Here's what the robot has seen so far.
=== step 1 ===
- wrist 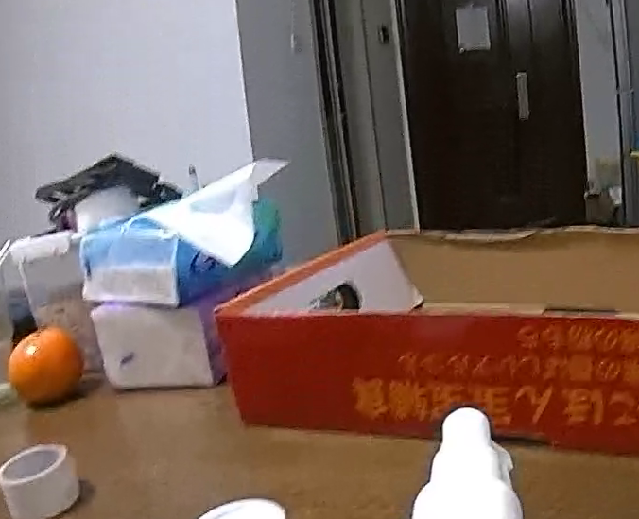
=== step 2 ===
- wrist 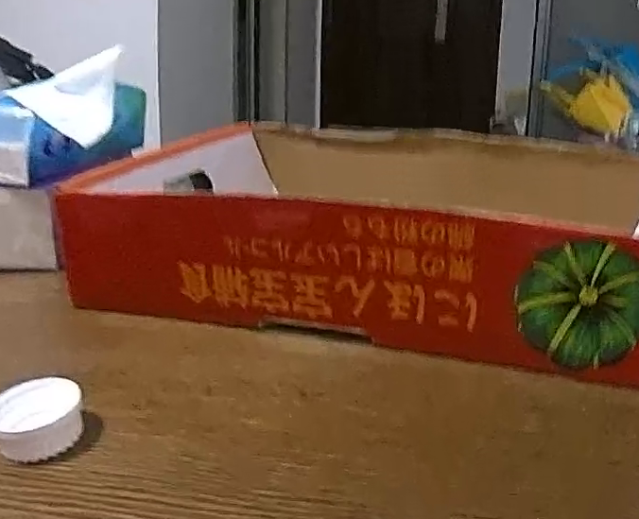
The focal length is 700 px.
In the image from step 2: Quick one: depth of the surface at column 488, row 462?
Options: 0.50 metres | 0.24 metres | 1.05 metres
0.24 metres
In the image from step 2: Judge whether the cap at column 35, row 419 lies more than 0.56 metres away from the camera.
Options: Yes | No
No
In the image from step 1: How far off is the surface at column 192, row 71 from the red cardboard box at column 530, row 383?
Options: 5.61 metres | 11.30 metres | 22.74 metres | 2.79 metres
2.79 metres
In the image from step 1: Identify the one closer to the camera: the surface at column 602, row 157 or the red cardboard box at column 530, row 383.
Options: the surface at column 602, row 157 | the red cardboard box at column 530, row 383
the red cardboard box at column 530, row 383
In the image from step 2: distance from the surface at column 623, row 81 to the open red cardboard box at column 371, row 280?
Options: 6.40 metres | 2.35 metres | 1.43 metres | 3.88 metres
2.35 metres
